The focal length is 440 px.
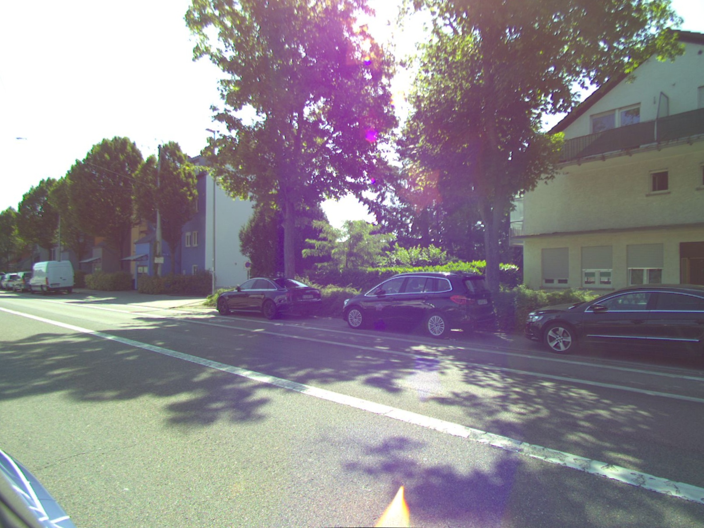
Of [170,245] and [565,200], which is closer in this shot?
[565,200]

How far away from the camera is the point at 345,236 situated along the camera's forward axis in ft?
80.7

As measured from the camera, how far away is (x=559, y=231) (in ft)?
62.4

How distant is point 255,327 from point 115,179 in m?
31.8

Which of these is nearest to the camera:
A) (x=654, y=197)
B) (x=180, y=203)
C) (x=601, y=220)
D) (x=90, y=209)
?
(x=654, y=197)

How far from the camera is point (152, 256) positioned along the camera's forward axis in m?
36.5

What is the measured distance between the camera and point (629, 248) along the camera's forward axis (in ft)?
55.1

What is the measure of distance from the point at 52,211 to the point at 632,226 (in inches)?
2376

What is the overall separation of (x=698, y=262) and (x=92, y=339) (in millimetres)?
18712

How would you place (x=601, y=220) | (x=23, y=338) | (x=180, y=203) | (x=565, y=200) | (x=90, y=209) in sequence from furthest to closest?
1. (x=90, y=209)
2. (x=180, y=203)
3. (x=565, y=200)
4. (x=601, y=220)
5. (x=23, y=338)

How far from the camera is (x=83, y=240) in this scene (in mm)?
47758

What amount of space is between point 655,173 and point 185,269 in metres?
33.3

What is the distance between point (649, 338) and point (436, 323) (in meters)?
4.48

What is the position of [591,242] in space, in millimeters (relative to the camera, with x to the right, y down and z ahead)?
(10057, -889, 17919)

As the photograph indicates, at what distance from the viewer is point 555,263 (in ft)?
62.9

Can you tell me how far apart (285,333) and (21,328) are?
721cm

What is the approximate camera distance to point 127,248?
4583 cm

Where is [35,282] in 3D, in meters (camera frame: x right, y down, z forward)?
(-26.39, 1.49, 38.05)

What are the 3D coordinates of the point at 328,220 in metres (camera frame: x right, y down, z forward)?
(-1.42, -2.56, 26.81)

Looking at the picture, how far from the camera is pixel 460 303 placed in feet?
33.8

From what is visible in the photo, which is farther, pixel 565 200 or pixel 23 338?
pixel 565 200

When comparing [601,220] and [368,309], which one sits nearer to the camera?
[368,309]

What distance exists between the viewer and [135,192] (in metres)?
33.1
